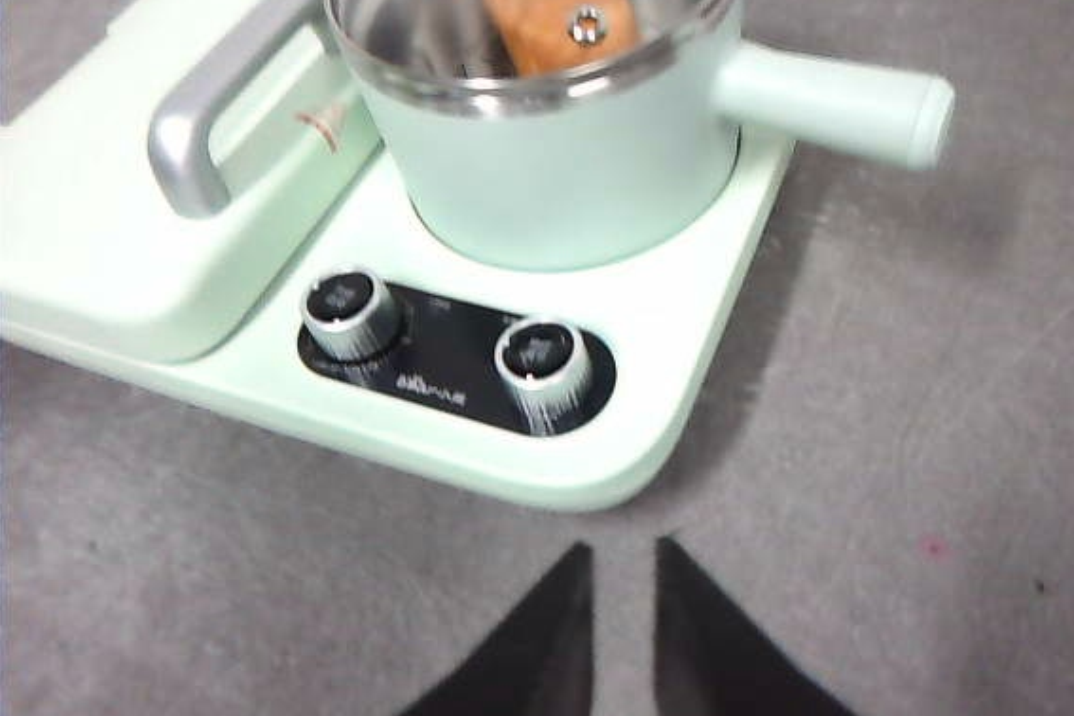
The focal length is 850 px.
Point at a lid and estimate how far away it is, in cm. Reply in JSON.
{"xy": [455, 6], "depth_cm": 35.6}
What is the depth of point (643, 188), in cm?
32.6
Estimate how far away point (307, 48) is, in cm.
39.1
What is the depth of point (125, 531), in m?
0.370
